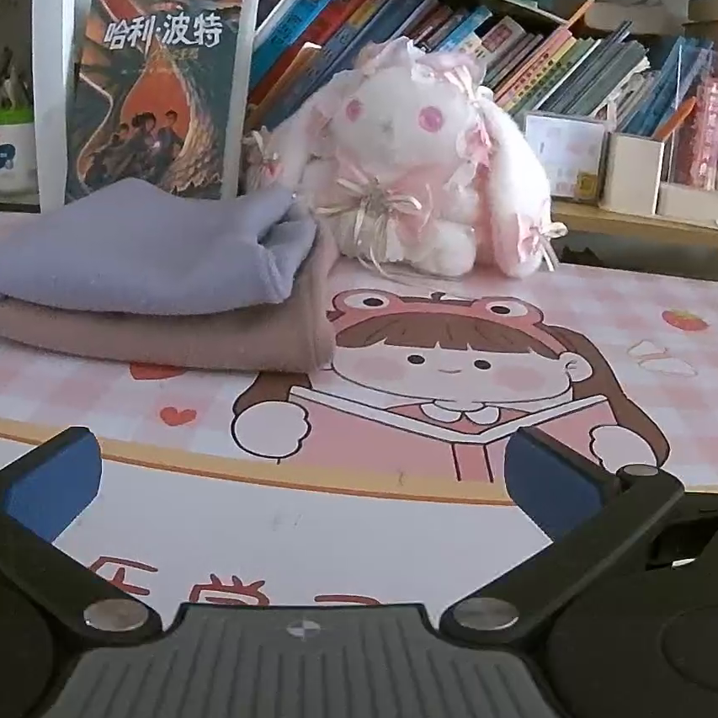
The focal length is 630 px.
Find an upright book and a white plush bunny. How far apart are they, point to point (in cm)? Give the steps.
Upright book: pixel (156, 93), depth ≈ 51.9 cm
White plush bunny: pixel (422, 177), depth ≈ 44.8 cm
Difference across the image ≈ 23.0 cm
Depth difference = 51.9 − 44.8 = 7.1 cm
Total distance = √(difference across the image² + depth difference²) = √(23.0² + 7.1²) = 24.1 cm
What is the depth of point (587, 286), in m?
0.454
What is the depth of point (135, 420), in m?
0.271
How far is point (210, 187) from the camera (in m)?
0.508
